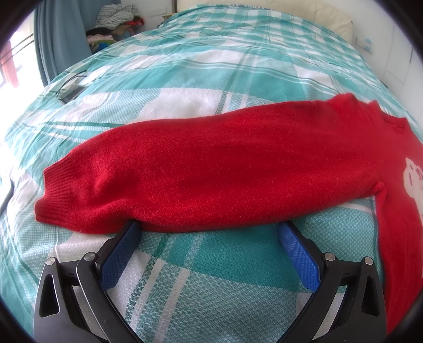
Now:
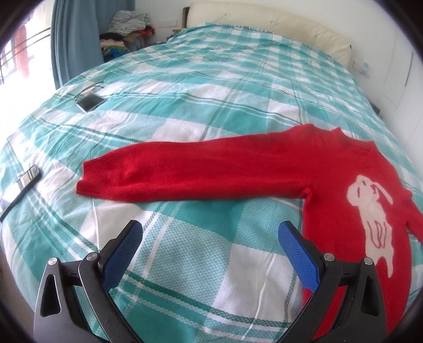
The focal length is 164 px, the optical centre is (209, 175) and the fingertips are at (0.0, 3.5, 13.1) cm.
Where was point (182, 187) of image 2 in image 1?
[196, 208]
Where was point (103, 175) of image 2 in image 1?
[67, 189]
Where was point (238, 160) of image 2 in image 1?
[286, 142]
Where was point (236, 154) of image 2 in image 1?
[281, 131]
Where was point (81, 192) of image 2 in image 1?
[41, 218]
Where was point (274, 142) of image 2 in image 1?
[322, 114]
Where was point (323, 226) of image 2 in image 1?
[397, 233]
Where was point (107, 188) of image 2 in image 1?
[73, 211]
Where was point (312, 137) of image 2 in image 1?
[358, 110]
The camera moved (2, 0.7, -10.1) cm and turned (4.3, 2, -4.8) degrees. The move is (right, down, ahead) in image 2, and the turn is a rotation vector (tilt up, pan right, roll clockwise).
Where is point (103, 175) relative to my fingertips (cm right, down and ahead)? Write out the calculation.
Match in image 1: (67, 189)
Lens distortion: too large to triangulate
Estimated depth ≈ 20.1 cm
Right of the camera ≈ -15.3 cm
Down from the camera ≈ 0.1 cm
Offset = (right, down, depth) - fingertips = (-15.3, 0.1, 20.1) - (0.0, 3.5, 13.1) = (-15.3, -3.4, 7.0) cm
Between the fingers? no
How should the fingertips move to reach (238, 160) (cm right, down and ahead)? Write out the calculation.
Match in image 1: (286, 142)
Lens distortion: too large to triangulate
Estimated depth ≈ 22.5 cm
Right of the camera = (x - centre x) · depth / focal length = (238 - 209) · 22.5 / 164 = 4.0 cm
Down from the camera = (y - centre y) · depth / focal length = (160 - 175) · 22.5 / 164 = -2.1 cm
Offset = (right, down, depth) - fingertips = (4.0, -2.1, 22.5) - (0.0, 3.5, 13.1) = (4.0, -5.6, 9.4) cm
Between the fingers? no
